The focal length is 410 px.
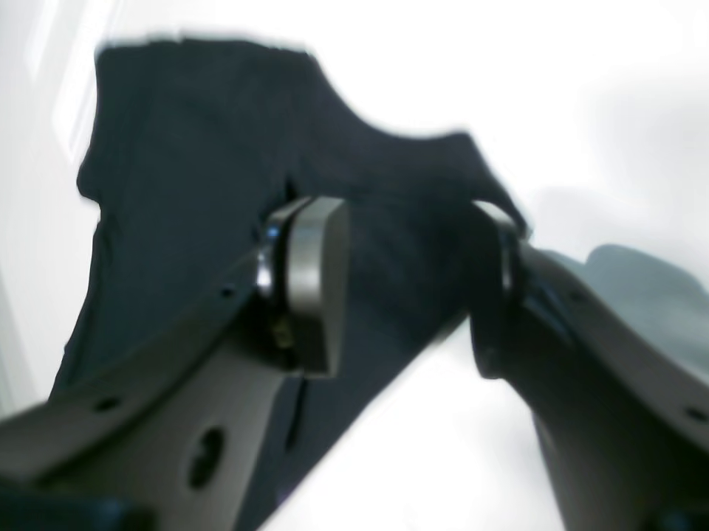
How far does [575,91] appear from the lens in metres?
0.162

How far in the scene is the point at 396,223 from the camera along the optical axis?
0.643 ft

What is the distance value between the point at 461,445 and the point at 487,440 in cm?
1.5

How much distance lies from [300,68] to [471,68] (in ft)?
0.378

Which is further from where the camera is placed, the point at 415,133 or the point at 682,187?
the point at 415,133

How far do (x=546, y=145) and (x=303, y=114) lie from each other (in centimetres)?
13.9

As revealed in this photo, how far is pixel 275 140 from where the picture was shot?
0.829 ft

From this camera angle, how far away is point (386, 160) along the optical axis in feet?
0.673

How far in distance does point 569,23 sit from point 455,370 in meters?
0.165

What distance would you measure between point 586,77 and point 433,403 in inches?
6.48

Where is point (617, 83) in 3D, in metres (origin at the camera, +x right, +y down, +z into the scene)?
(0.106, -0.073, 0.151)

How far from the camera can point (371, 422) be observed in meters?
0.226

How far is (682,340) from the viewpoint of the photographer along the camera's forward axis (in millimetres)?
135

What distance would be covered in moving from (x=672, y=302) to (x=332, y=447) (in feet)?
0.628

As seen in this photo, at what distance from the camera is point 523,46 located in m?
0.177

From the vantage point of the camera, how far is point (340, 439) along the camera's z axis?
23.9 cm

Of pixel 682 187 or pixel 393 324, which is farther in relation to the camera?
pixel 393 324

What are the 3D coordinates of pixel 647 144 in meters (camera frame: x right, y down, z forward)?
(0.113, -0.047, 0.144)

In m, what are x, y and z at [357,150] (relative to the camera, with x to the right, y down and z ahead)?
(0.002, -0.061, 0.216)

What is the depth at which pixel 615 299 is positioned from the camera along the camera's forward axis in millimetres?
149

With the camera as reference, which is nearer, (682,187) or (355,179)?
(682,187)
